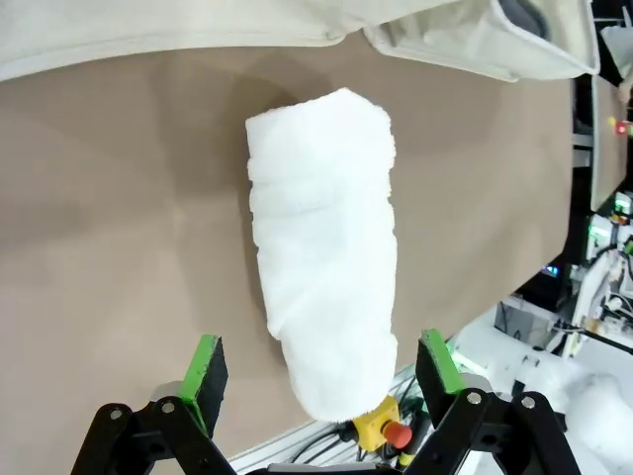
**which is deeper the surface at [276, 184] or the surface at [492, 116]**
the surface at [492, 116]

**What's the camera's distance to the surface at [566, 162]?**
about 57.2 cm

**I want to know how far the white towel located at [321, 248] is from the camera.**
about 19.5 cm

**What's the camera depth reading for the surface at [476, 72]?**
about 33.8 cm

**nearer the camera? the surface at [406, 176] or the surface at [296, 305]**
the surface at [296, 305]

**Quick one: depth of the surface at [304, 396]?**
about 22.8 cm

